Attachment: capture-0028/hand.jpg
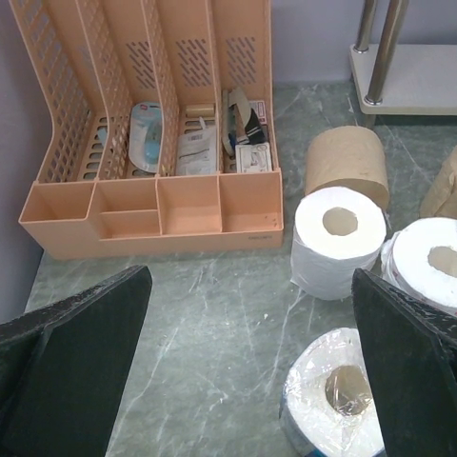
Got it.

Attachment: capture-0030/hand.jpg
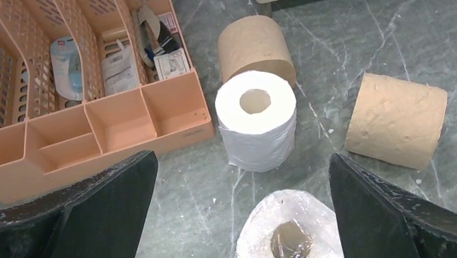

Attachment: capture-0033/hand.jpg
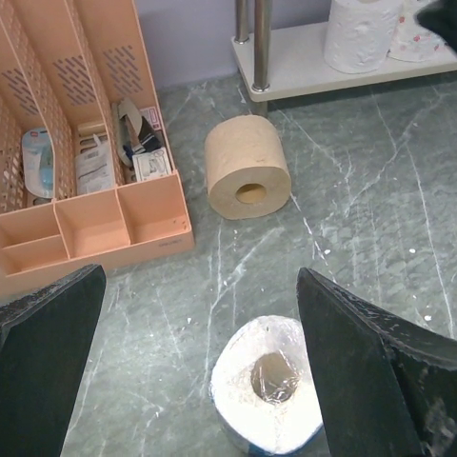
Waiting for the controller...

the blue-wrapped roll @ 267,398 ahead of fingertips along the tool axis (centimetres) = 1.0
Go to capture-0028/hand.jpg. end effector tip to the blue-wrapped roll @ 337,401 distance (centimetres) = 21.3
